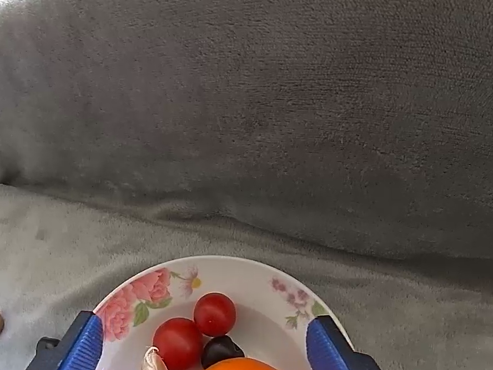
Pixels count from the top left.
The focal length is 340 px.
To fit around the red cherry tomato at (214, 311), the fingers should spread 2.4 cm.
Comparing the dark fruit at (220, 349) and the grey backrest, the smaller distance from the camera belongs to the grey backrest.
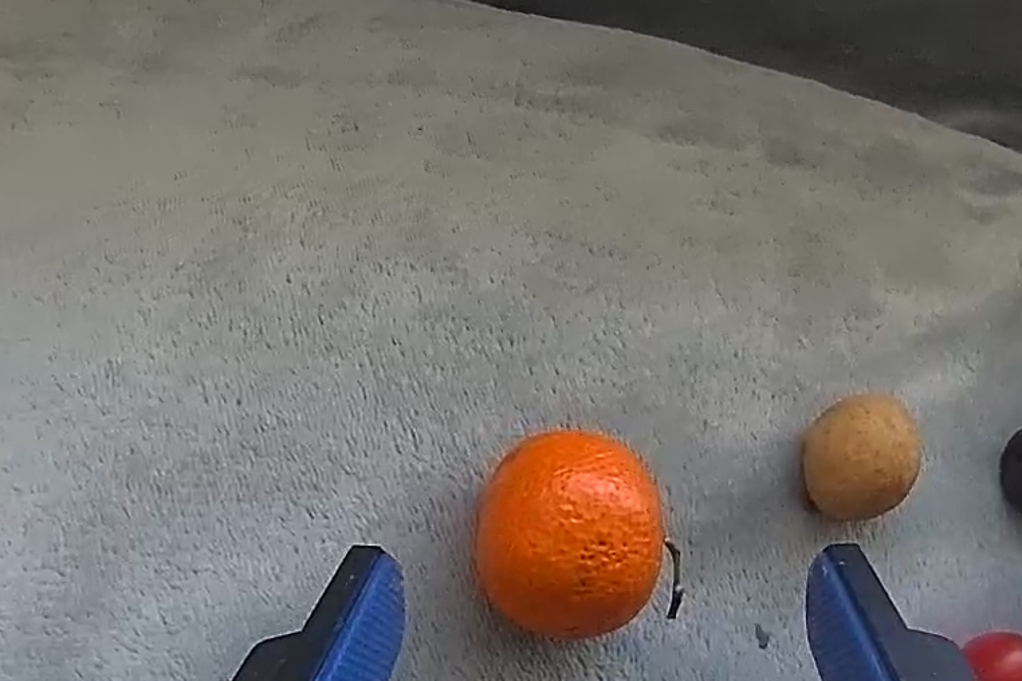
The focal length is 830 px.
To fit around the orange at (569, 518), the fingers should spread 3.1 cm.
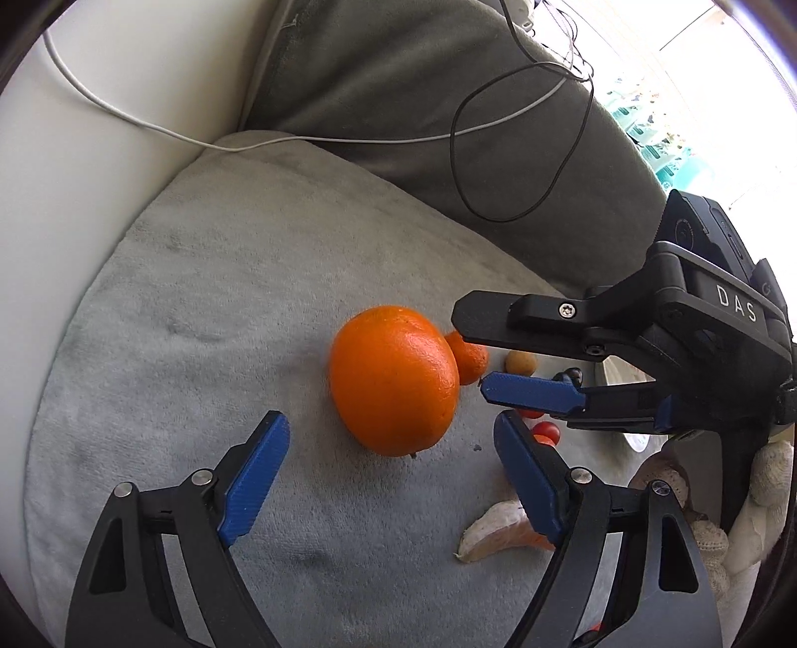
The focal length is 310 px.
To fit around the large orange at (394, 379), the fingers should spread 5.9 cm.
